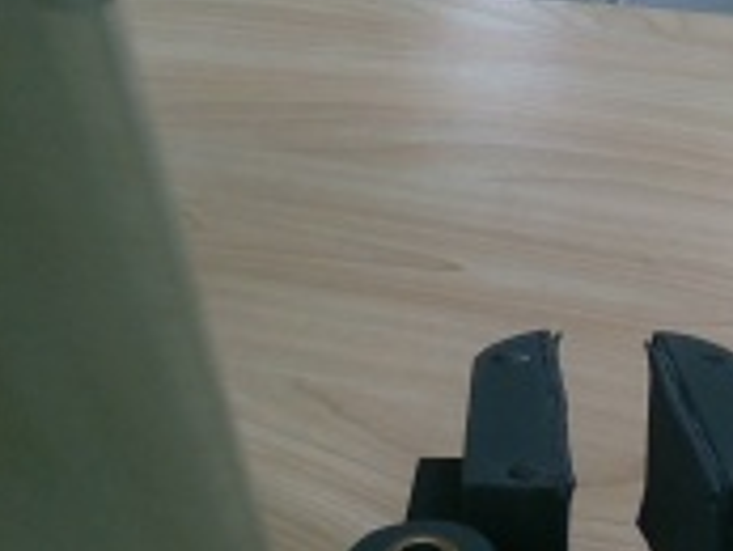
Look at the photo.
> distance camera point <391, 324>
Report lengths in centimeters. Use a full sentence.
Point <391, 324> sits 26.9 centimetres from the camera.
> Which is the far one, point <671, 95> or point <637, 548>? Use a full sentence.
Depth comparison of point <671, 95> and point <637, 548>: the farther is point <671, 95>.
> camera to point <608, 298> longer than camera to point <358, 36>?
no
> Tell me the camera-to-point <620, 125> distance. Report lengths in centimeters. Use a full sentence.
Looking through the camera, point <620, 125> is about 33.0 centimetres away.
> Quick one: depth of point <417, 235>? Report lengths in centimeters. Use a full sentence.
Point <417, 235> has a depth from the camera of 30.0 centimetres.
